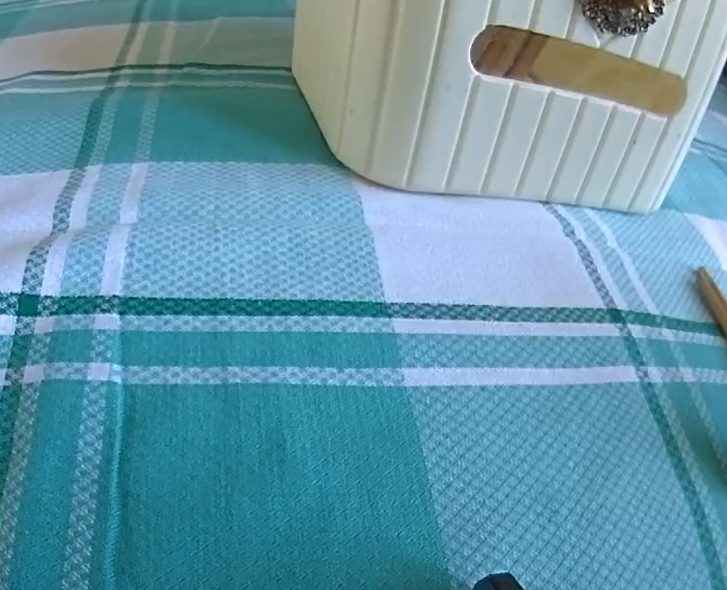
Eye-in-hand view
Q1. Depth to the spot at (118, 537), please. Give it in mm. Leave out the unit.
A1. 102

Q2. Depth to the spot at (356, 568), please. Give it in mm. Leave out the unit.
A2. 109

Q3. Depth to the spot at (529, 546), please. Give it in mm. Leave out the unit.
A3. 121

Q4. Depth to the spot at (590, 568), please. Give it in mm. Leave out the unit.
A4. 120

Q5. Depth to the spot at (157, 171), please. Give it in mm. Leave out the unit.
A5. 195

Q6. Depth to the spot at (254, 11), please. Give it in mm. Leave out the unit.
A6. 351

